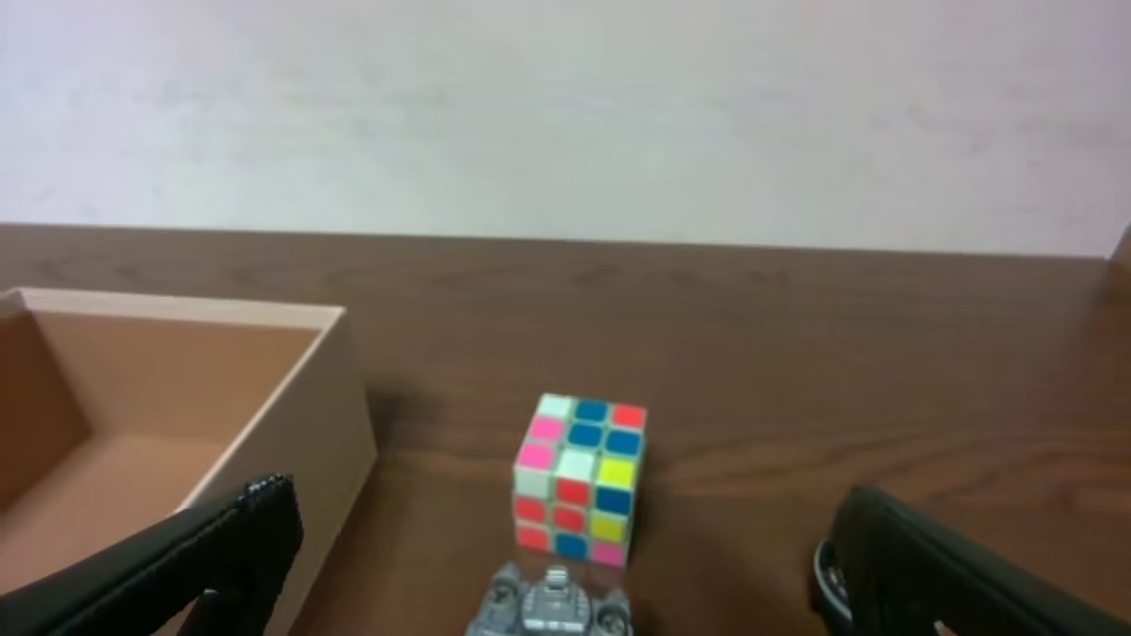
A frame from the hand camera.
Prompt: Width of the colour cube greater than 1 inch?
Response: yep

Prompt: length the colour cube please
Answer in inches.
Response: 3.0 inches

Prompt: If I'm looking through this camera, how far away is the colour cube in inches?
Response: 10.3 inches

